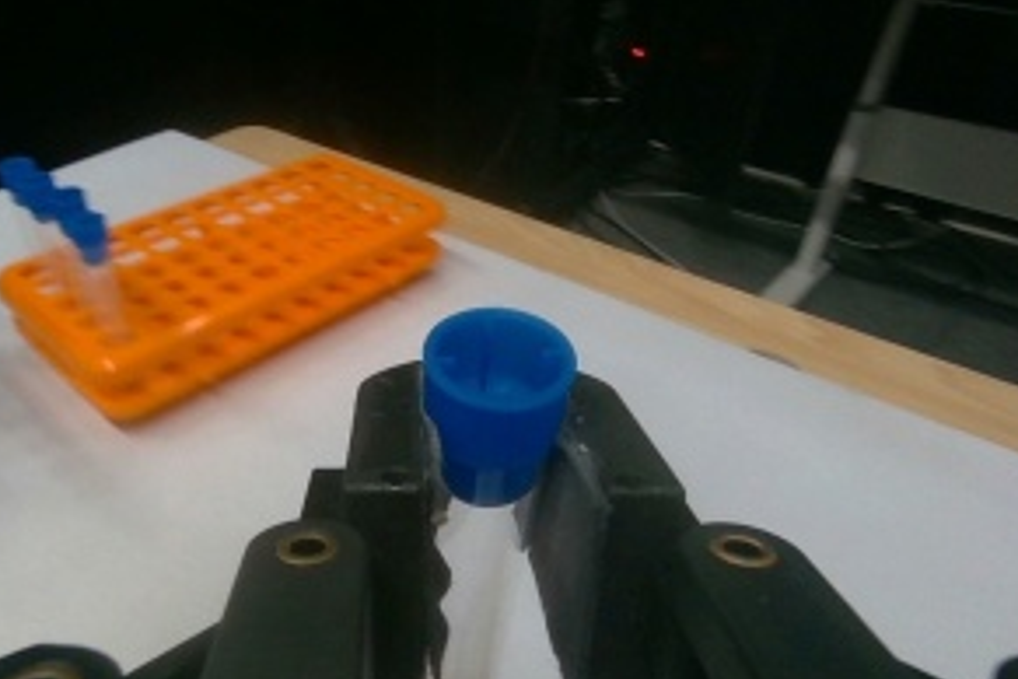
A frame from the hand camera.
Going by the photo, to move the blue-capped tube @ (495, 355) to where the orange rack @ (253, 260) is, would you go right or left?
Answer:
left
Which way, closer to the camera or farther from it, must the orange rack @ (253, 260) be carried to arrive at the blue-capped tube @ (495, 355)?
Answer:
closer
